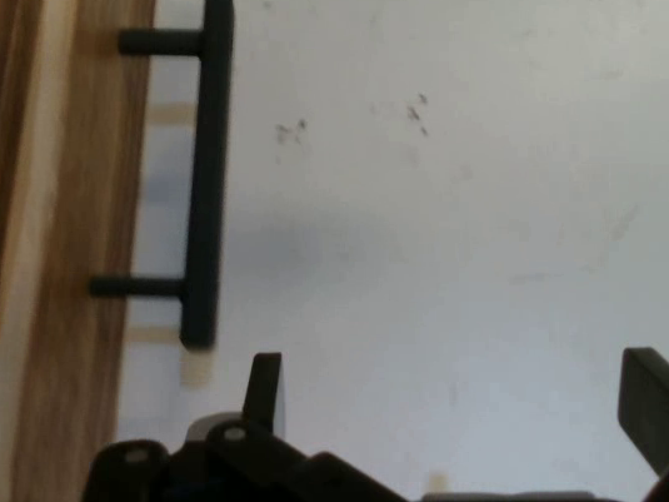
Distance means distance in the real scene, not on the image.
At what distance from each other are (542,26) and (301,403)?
0.26 meters

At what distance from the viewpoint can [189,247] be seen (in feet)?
1.08

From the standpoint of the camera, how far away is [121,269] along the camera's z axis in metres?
0.38

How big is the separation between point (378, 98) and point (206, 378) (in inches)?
7.26

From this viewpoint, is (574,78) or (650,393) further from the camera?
(574,78)

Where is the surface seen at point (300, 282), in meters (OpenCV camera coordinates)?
(-0.018, 0.017, 0.400)

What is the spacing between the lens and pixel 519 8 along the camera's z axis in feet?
1.48

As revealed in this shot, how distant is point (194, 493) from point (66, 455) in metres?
0.21

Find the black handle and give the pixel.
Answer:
(206, 167)

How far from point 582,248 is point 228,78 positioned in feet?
0.66

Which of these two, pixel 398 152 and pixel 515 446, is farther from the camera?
pixel 398 152

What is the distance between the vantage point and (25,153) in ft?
0.95

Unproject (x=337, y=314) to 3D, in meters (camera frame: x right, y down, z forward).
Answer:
(0.001, 0.033, 0.393)

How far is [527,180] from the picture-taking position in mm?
413

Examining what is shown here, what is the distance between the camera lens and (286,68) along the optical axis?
445mm

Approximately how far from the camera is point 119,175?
37.5cm

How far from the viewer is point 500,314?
1.277 feet

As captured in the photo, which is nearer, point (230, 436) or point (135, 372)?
point (230, 436)
